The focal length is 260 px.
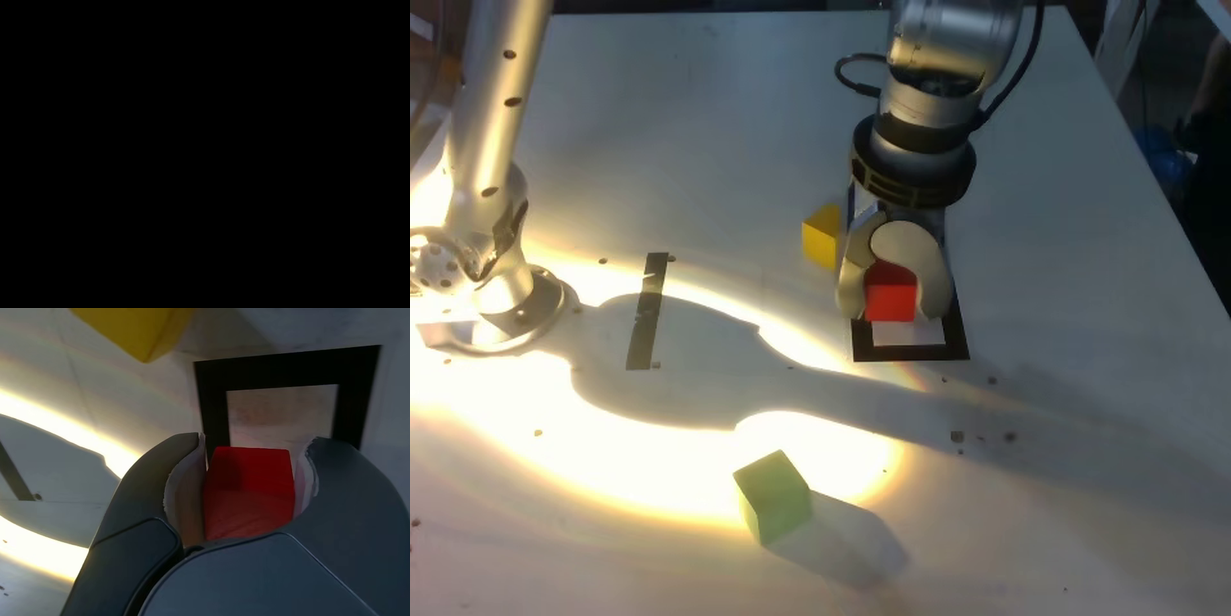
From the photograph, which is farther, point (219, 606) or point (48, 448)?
point (48, 448)

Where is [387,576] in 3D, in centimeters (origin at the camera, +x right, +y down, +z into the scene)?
(3.8, 2.4, 5.3)

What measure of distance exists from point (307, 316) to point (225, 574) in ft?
0.419

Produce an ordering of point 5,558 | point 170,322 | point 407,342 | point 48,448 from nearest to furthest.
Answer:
point 170,322, point 407,342, point 48,448, point 5,558

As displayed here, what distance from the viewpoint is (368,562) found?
0.055 m

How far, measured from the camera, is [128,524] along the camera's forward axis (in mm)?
73

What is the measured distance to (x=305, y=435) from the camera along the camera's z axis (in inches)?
6.24

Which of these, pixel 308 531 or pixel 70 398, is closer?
pixel 308 531

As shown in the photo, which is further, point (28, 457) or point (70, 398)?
point (28, 457)

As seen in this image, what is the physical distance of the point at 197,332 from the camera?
13.9cm

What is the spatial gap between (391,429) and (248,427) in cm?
8.1

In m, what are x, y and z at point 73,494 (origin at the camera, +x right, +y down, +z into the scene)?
(-0.115, 0.029, 0.226)

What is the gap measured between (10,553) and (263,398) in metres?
0.333

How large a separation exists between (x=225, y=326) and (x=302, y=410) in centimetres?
6.4

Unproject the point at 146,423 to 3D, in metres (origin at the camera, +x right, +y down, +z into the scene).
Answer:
(-0.039, -0.026, 0.175)

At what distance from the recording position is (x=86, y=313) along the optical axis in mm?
106

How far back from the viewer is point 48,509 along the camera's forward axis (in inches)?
9.60

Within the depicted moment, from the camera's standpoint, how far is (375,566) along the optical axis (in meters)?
0.055

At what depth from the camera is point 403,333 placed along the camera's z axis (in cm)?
12.3

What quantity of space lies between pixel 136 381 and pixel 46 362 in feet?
0.205

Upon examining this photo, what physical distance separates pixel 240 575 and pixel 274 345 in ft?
0.396

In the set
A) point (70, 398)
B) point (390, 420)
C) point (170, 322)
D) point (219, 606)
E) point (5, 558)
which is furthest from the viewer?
point (5, 558)

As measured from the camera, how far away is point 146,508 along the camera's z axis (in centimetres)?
7.7
